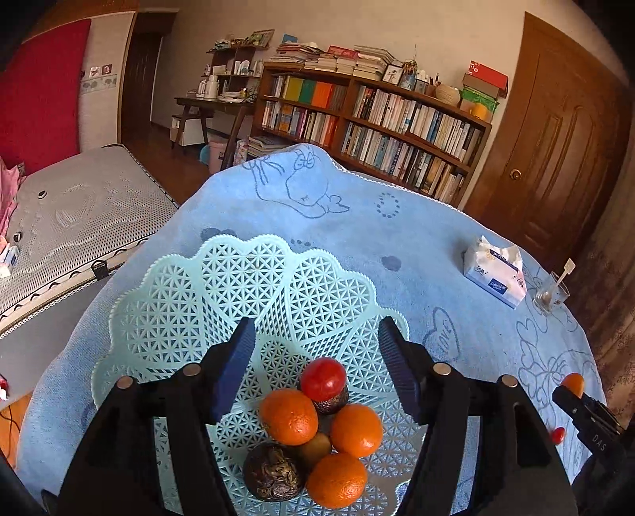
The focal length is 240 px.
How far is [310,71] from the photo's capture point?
1247mm

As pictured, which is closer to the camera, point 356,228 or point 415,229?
point 356,228

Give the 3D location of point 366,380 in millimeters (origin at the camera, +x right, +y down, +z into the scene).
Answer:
(41, 96, 176)

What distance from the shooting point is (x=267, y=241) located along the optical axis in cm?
17.6

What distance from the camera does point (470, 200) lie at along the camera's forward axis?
1221 mm

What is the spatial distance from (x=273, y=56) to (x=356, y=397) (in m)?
2.057

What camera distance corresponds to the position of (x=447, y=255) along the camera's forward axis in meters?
0.383

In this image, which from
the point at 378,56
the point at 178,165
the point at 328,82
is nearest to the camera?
the point at 378,56

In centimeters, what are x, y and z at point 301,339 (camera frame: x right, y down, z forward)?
(-1.1, 6.5, 19.3)

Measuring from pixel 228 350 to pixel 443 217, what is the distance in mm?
500

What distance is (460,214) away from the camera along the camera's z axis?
48.3cm

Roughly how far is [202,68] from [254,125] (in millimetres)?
1736

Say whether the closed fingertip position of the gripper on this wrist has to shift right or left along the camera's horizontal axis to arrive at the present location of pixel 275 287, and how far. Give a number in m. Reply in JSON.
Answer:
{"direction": "left", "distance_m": 0.031}

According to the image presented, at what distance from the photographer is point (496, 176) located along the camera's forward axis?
1063 mm

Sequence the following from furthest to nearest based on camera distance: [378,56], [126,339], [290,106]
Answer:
[290,106] > [378,56] > [126,339]

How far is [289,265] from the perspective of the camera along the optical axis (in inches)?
7.42

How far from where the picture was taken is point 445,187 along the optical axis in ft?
3.732

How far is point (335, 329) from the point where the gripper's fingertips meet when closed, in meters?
0.071

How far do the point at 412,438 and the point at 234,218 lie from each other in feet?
0.851

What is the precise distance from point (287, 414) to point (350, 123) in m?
1.555

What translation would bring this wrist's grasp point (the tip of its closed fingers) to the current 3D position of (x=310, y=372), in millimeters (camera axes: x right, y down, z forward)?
(-2, 34, 9)

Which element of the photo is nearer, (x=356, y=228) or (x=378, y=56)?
(x=356, y=228)

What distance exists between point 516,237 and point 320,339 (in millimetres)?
1508

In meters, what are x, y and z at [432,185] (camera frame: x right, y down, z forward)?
(0.643, -0.411, 1.184)

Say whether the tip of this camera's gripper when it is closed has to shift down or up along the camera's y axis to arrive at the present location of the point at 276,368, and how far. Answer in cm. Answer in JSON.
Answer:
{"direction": "down", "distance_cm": 4.6}

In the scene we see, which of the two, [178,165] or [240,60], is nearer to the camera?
[240,60]

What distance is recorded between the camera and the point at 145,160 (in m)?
2.114
